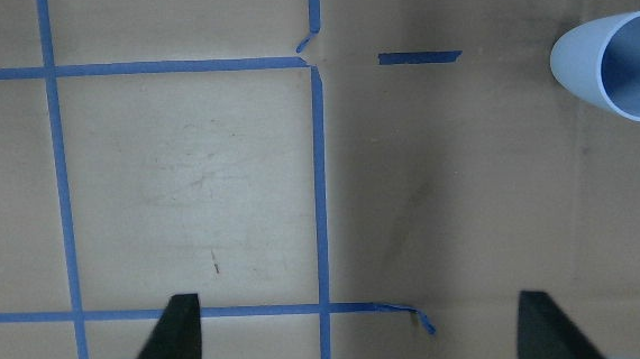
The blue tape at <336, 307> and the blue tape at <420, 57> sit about 253 millimetres from each other.
